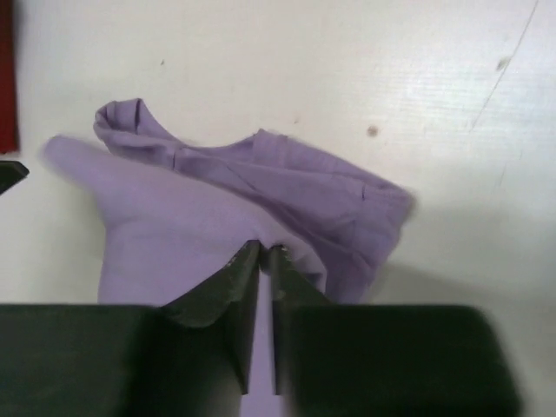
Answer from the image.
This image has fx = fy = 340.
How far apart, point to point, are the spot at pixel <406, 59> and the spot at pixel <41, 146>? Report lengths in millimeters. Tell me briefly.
Best guess: 464 millimetres.
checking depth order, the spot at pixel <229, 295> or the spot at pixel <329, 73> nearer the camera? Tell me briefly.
The spot at pixel <229, 295> is closer to the camera.
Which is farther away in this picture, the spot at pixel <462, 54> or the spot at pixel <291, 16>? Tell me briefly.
The spot at pixel <291, 16> is further away.
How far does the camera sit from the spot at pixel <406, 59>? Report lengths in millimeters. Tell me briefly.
199 millimetres or so.
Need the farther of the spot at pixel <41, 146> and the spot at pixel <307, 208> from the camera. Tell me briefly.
The spot at pixel <41, 146> is the farther one.
